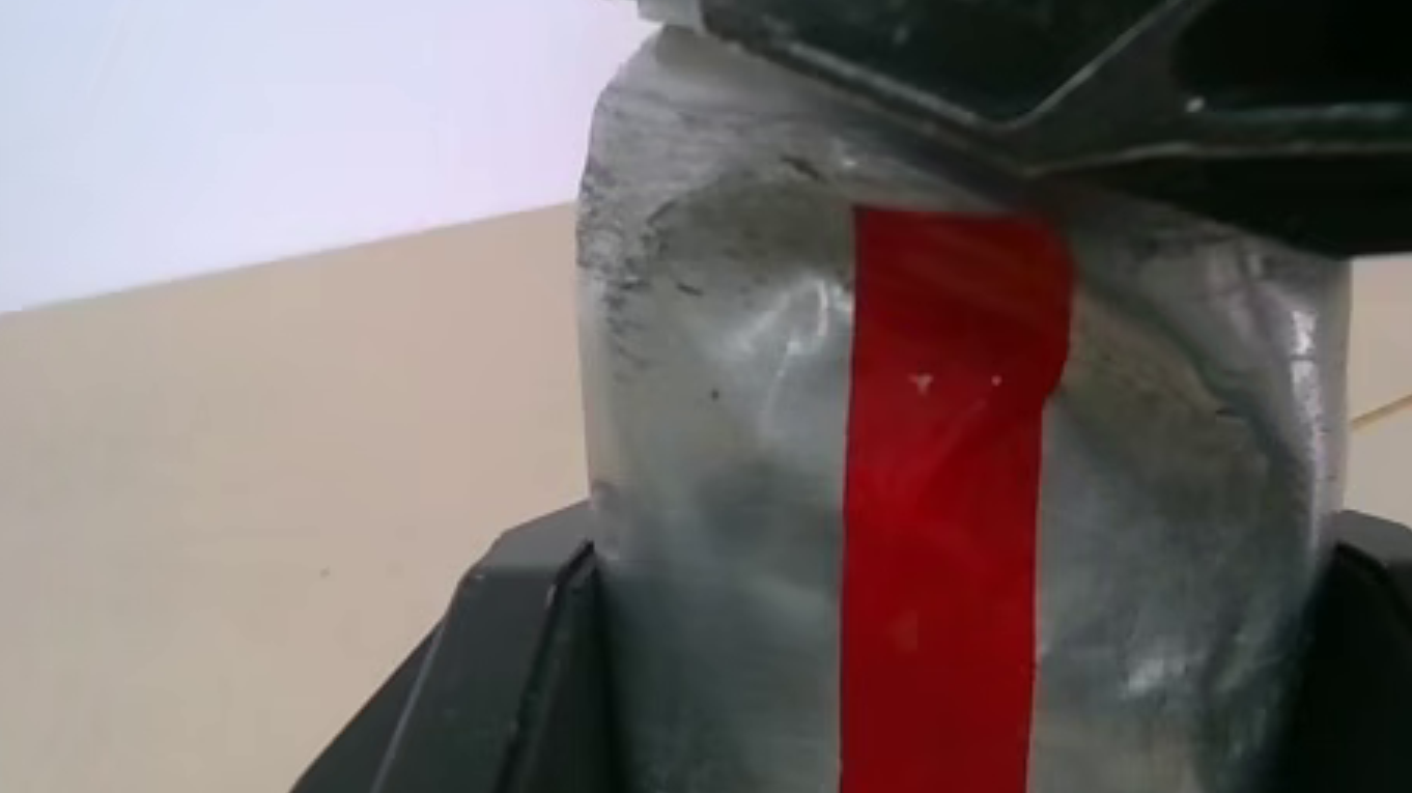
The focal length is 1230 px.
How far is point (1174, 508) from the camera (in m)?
0.070
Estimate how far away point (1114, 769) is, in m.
0.075
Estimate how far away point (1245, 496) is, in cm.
7.1
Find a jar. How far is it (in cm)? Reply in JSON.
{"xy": [956, 492], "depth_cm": 6.8}
